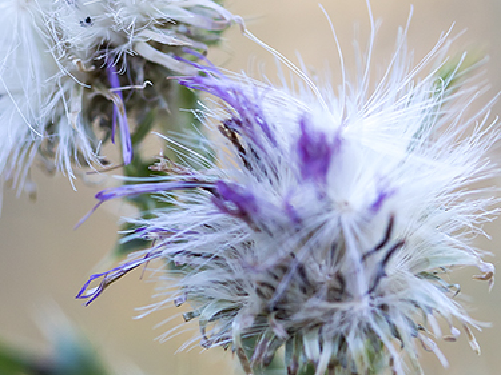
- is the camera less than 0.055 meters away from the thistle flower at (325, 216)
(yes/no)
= No
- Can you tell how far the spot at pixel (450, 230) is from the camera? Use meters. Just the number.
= 0.084
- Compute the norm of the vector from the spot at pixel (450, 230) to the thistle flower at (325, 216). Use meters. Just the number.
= 0.009
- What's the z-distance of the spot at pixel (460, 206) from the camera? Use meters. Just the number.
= 0.084
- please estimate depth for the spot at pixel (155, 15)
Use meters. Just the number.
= 0.088
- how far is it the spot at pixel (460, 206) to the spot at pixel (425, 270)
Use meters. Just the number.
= 0.004
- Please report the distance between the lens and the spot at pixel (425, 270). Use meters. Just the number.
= 0.083
